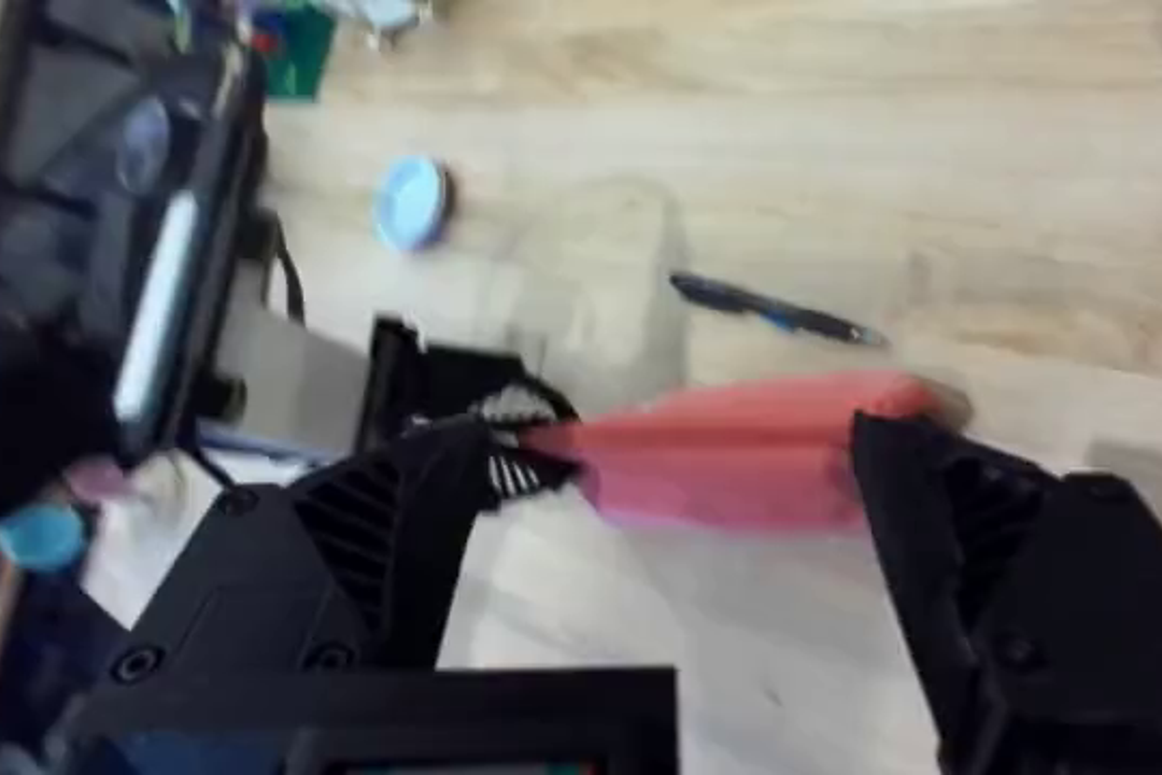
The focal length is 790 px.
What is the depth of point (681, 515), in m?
0.439
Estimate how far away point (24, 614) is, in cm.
117.8
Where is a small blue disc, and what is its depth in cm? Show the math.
Position in the image: (416, 203)
Edge pixels: (414, 156), (414, 252)
Span in the image = 252 - 156 = 96 px
True span ≈ 8.3 cm
Depth = focal length * true span / span in the image = 790 * 8.3 / 96 = 68.3 cm
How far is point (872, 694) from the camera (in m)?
0.405
